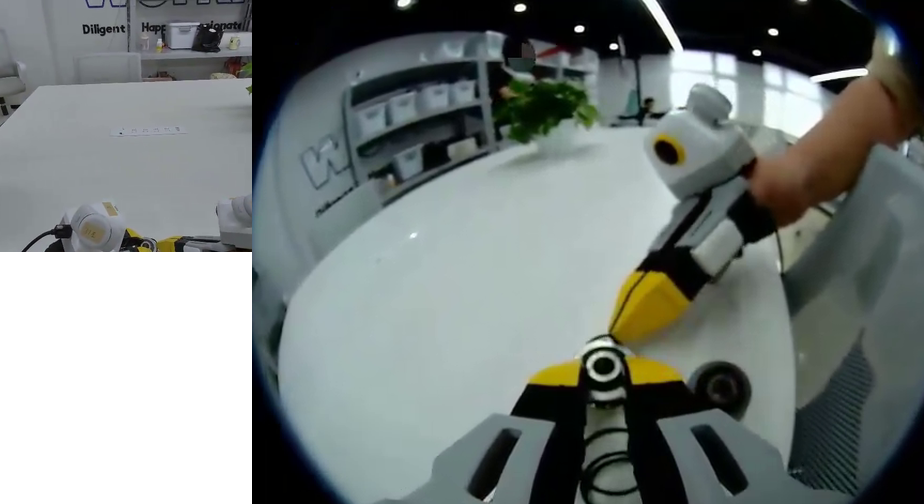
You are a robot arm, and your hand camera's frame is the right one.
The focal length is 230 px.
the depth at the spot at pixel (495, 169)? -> about 27.7 inches
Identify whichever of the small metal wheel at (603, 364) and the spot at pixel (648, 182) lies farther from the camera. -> the spot at pixel (648, 182)
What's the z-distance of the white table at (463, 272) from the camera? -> about 9.6 inches
